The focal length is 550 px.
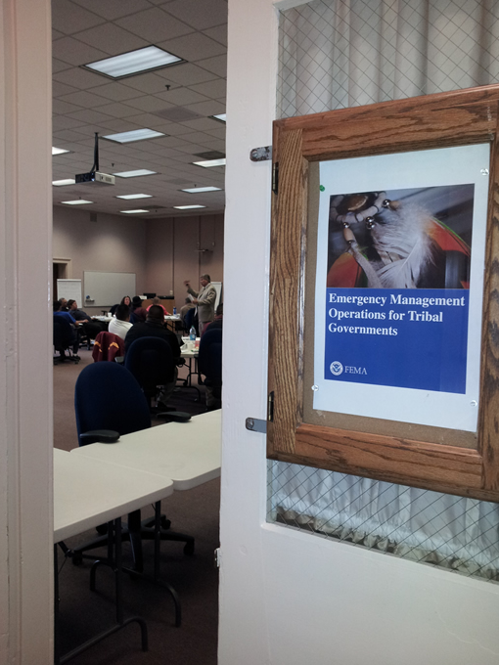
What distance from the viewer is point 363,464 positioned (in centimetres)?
120

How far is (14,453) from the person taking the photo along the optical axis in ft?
5.18

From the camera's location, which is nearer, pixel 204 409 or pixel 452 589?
pixel 452 589

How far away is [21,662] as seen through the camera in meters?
1.64

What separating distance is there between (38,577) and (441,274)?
1.47m

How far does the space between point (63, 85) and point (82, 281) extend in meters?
9.41

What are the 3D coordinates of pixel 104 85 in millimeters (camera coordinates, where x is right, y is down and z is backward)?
(-1463, -2488, -5542)

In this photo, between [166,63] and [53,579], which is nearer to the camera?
[53,579]

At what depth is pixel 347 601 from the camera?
4.34 ft

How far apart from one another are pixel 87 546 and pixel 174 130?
18.7ft

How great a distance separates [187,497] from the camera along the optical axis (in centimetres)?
367

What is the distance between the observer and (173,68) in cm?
506

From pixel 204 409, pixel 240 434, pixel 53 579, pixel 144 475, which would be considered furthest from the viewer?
pixel 204 409

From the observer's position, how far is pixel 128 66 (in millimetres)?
5066

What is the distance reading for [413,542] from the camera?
128 cm

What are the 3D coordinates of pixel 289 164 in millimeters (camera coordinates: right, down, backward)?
(92, -391, -1283)

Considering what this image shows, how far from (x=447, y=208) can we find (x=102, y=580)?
239 cm

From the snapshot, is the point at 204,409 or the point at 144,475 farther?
the point at 204,409

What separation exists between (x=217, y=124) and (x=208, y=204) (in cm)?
676

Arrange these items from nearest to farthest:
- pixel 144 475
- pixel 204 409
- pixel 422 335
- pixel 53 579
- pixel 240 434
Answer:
1. pixel 422 335
2. pixel 240 434
3. pixel 53 579
4. pixel 144 475
5. pixel 204 409

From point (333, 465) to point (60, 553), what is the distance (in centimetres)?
231

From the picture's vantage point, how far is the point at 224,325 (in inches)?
56.7

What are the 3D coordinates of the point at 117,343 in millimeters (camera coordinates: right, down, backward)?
(-1357, 116, -5677)
